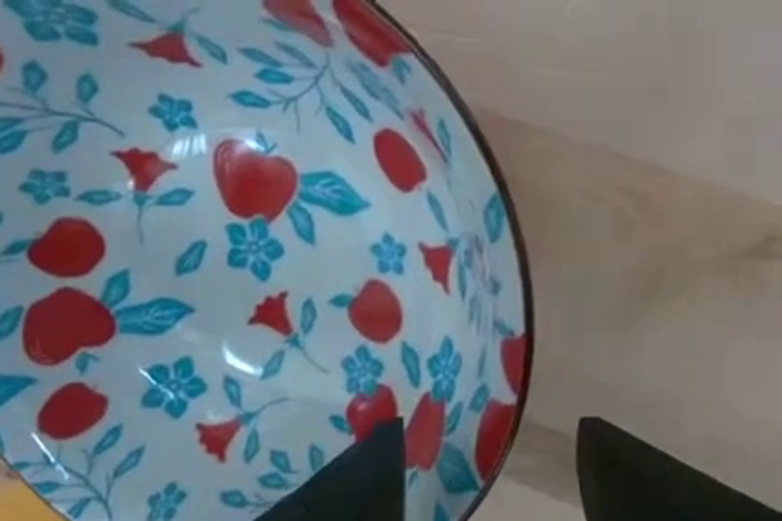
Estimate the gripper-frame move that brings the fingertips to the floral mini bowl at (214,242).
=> left by 0.063 m / up by 0.026 m / forward by 0.046 m
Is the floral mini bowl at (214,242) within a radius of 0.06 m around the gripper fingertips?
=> no
